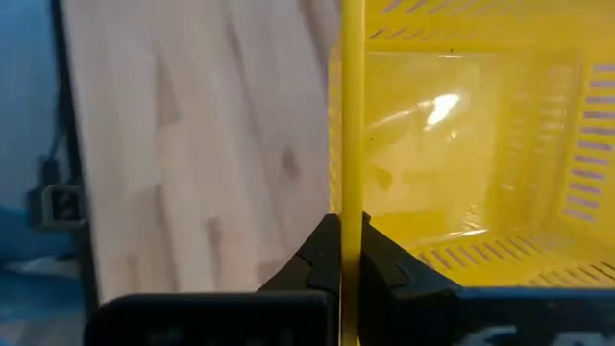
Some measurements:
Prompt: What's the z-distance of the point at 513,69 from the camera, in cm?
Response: 23.3 centimetres

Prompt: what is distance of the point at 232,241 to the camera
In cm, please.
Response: 35.2 centimetres

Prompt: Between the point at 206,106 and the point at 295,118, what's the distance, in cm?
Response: 11.3 centimetres

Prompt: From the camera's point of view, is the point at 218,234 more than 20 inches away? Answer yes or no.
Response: no

